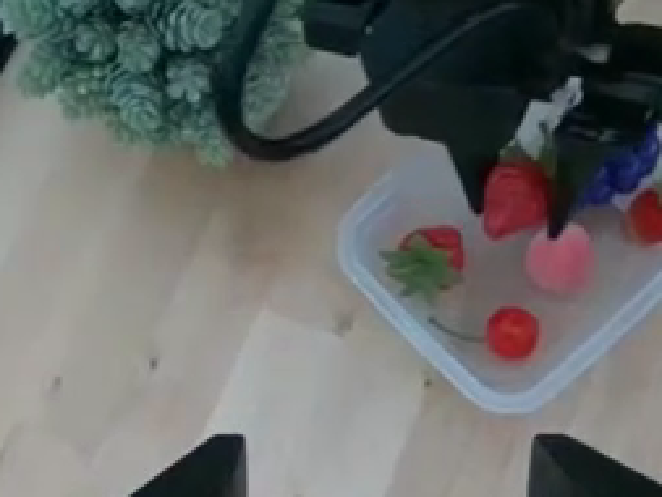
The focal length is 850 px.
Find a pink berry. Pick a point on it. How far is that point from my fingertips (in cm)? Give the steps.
Where the fingertips would meet: at (396, 480), depth ≈ 11.0 cm
Pink berry: at (558, 257), depth ≈ 39.2 cm
Ahead = object depth - fingertip depth = 39.2 - 11.0 = 28.2 cm
Right of the fingertips ≈ 10.1 cm
Down from the fingertips ≈ -5.4 cm
Distance = √(ahead² + right² + down²) = √(28.2² + 10.1² + (-5.4)²) = 30.4 cm
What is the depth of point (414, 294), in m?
0.404
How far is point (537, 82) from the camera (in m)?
0.257
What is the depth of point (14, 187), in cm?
47.2
